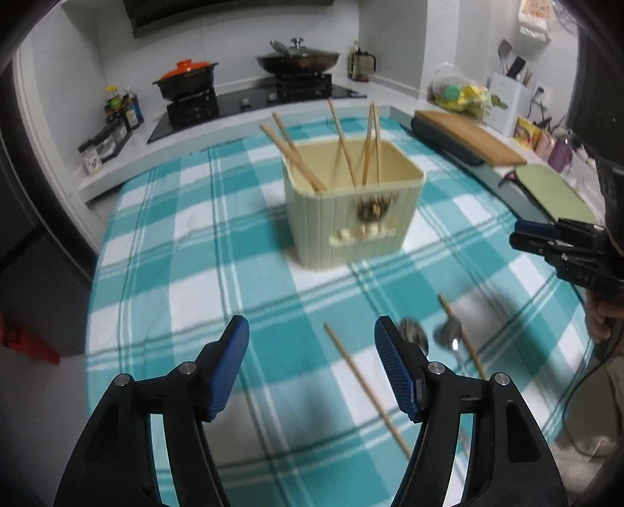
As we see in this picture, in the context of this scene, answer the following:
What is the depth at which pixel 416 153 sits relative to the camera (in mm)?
542

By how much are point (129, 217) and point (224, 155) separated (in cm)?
27.6

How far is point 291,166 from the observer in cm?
28.9

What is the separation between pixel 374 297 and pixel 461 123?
2.110 ft

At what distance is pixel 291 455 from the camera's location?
0.181m

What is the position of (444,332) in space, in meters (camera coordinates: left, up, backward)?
(-0.157, -0.086, -0.240)

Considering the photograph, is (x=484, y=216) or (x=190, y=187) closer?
(x=484, y=216)

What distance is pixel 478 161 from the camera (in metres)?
0.435

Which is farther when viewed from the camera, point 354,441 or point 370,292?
point 370,292

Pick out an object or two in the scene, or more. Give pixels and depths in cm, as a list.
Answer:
- cream bin [353,207]: 24.7 cm
- desk [187,280]: 31.5 cm

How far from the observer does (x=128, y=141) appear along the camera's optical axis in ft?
2.025

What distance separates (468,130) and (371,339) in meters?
0.655

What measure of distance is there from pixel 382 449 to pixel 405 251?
0.884 feet

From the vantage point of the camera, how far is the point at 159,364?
237 millimetres

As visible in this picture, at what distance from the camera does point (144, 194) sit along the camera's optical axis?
18.38 inches

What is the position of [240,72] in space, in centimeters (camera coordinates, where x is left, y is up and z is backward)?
(32.7, 87.3, -84.9)

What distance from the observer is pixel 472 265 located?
1.050ft

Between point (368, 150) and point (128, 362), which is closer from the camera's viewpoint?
point (128, 362)
